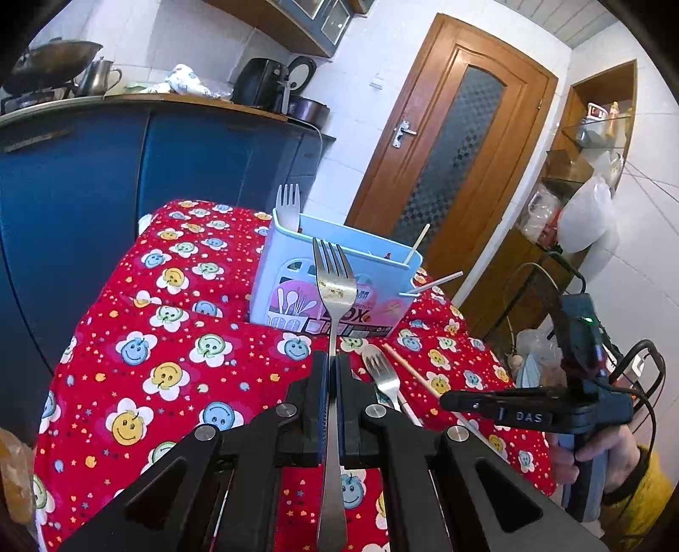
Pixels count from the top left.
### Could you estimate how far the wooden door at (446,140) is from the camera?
About 1.230 m.

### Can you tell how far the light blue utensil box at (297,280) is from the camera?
About 0.246 m.

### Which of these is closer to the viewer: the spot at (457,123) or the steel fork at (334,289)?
The steel fork at (334,289).

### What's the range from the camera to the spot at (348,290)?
About 0.145 m.

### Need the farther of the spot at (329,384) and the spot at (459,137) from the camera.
The spot at (459,137).

